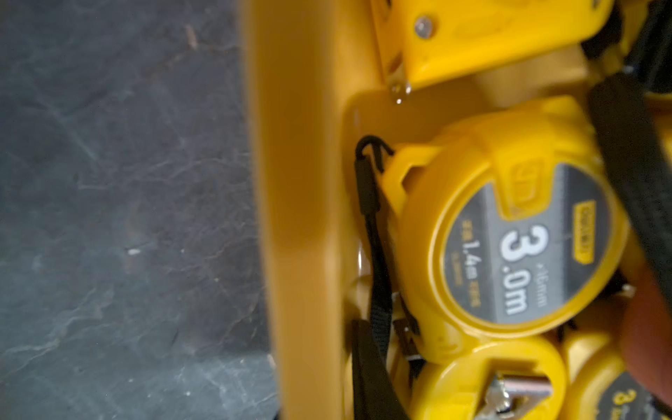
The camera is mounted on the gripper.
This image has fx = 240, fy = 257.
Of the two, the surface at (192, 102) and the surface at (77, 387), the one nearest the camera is the surface at (192, 102).
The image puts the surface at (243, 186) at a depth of 0.08 m.
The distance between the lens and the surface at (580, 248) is 0.06 m.
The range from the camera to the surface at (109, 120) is 0.07 m.
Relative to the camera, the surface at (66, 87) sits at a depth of 0.07 m.
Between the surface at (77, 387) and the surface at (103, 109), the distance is 0.10 m.
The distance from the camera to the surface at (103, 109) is 0.07 m.
